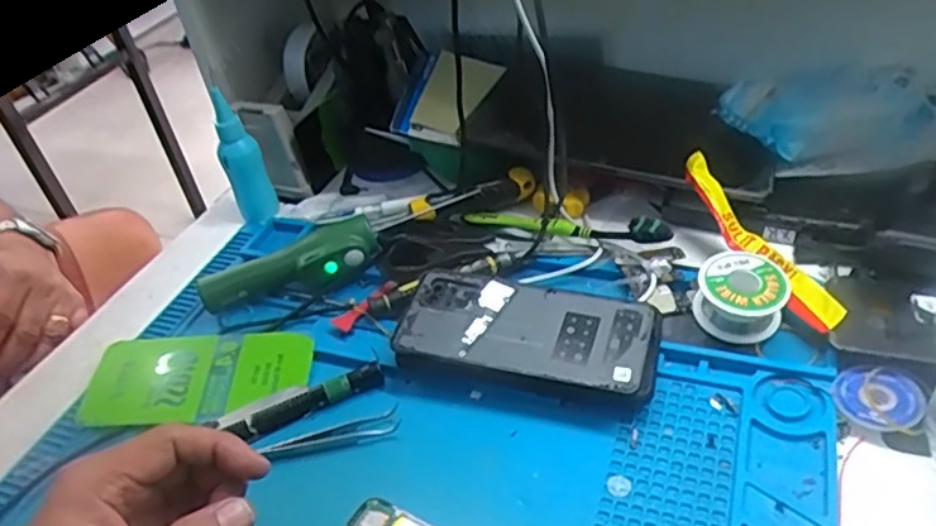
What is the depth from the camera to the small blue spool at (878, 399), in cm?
40.6
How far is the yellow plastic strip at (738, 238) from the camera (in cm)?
47.7
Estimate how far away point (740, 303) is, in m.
0.440
